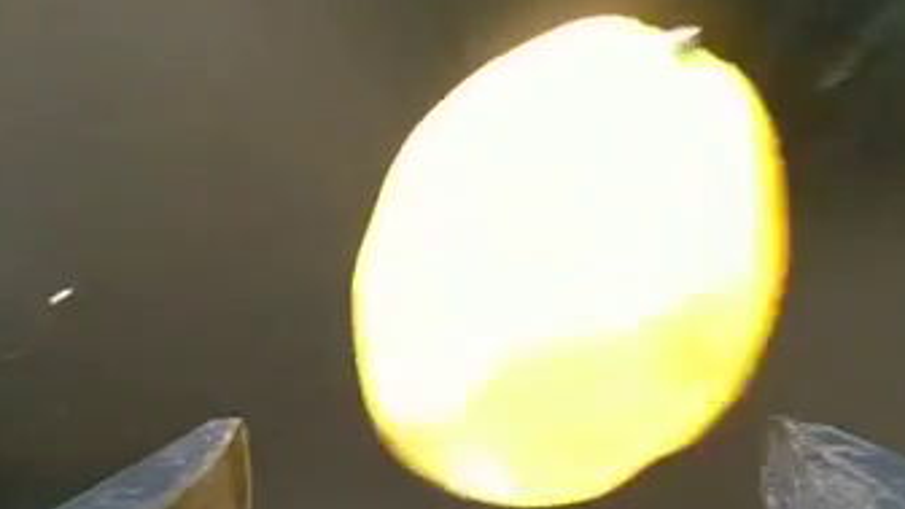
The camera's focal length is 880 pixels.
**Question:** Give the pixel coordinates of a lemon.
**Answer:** (572, 257)

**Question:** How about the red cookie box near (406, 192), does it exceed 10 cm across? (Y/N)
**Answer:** I don't see any red cookie box in this image.

